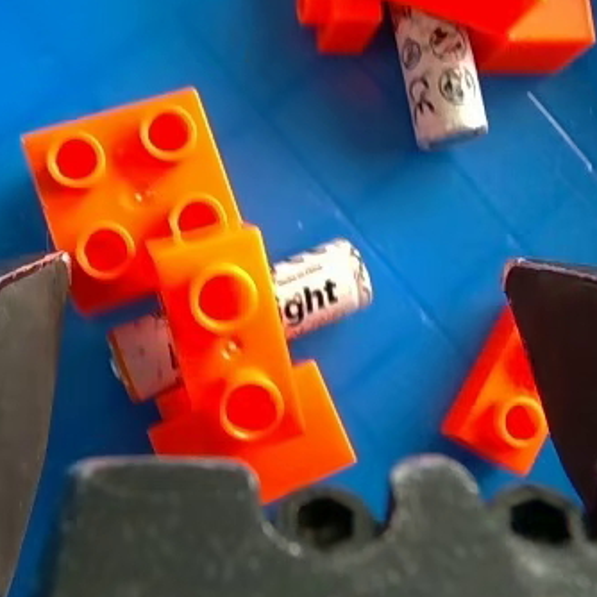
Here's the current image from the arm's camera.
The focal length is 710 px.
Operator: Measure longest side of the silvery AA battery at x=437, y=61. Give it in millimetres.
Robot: 26 mm.
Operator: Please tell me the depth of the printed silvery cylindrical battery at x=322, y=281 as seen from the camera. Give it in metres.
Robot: 0.13 m.
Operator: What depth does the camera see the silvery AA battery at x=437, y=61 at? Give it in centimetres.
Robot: 14 cm.
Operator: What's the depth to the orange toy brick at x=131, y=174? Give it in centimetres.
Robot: 12 cm.
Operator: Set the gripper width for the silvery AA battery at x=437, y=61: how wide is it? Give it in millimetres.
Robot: 14 mm.
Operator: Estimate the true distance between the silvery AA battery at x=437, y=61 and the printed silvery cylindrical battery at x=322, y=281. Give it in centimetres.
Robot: 5 cm.
